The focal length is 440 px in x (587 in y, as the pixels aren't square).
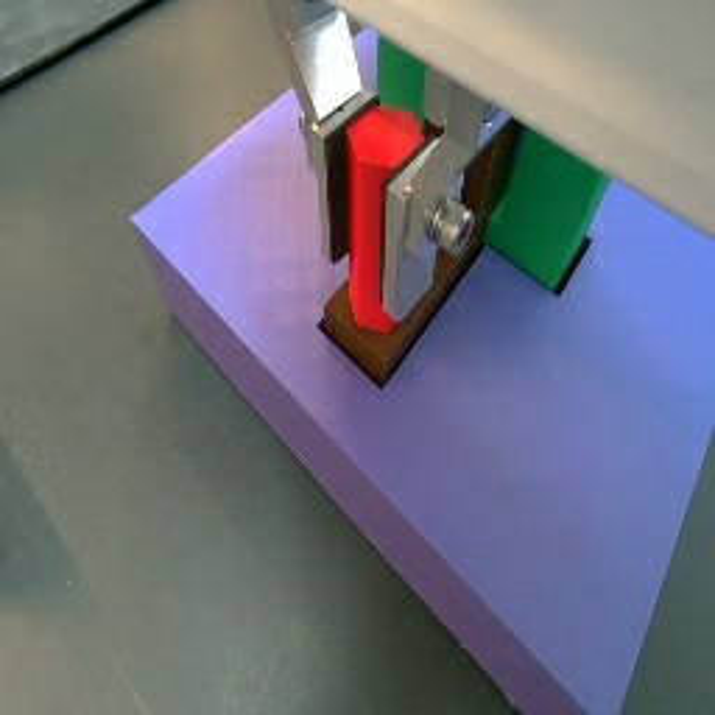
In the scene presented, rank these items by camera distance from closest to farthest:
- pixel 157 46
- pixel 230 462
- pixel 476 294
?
1. pixel 476 294
2. pixel 230 462
3. pixel 157 46

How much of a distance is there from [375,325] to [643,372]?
0.104 m

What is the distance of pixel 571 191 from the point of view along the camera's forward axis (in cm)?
15.5

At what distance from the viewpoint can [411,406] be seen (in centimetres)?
15.8

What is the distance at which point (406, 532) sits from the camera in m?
0.148

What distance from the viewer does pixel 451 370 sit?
165 millimetres

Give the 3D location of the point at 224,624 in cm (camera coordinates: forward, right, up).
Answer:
(17.7, -5.1, -8.2)

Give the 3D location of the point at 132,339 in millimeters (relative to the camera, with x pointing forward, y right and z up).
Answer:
(235, -118, 7)

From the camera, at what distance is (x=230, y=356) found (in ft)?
0.641

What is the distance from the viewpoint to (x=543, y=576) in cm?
13.3

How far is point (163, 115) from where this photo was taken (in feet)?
1.047

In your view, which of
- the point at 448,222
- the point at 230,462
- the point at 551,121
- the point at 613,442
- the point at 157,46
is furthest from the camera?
the point at 157,46

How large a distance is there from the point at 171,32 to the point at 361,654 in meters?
0.388

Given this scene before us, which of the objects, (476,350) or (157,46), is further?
(157,46)

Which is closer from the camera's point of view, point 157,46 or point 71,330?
point 71,330

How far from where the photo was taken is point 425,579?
6.24 inches

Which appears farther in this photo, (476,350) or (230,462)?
(230,462)

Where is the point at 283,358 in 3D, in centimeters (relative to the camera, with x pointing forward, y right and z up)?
(16.7, -2.5, 0.0)

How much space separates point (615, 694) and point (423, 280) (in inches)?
4.11

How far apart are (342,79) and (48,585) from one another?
0.191 meters

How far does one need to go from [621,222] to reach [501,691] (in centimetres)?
16.1

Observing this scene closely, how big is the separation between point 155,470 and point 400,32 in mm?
181

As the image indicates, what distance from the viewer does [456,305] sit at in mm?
178
